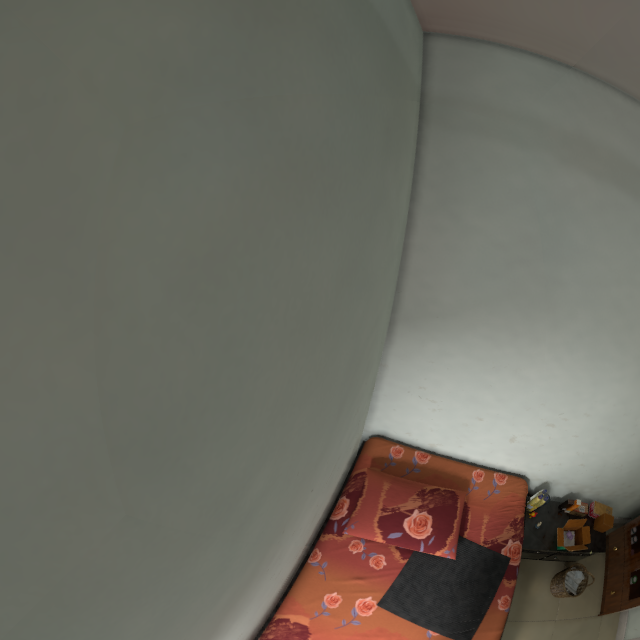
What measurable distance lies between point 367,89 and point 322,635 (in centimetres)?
184.6

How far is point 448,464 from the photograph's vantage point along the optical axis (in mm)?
1492

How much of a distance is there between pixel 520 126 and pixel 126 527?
1169 millimetres

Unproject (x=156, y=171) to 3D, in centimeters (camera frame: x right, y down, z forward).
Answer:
(-8.2, -7.5, 11.5)

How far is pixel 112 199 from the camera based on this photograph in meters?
0.099

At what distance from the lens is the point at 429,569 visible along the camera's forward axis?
100.8 centimetres

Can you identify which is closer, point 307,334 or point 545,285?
point 307,334

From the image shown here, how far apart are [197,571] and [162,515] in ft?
0.551

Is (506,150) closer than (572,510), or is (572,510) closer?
(506,150)

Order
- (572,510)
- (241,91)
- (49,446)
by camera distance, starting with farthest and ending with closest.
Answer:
1. (572,510)
2. (241,91)
3. (49,446)

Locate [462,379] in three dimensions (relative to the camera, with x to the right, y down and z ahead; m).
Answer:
(0.668, 0.279, 1.217)

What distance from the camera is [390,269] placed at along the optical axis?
87.6cm

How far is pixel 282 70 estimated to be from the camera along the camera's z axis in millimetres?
162

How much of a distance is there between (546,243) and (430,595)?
1658mm

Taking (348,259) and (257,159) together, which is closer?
(257,159)

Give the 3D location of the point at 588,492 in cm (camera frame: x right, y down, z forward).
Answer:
(198.4, 127.5, 117.5)

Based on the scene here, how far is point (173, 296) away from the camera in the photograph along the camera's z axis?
0.154m

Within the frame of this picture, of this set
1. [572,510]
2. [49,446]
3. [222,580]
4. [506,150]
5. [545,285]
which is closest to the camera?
[49,446]

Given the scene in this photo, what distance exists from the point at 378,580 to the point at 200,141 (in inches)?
66.01

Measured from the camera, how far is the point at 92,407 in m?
0.113

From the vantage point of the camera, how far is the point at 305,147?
0.764 feet

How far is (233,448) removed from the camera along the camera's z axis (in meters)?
0.267

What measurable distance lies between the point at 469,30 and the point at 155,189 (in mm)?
993
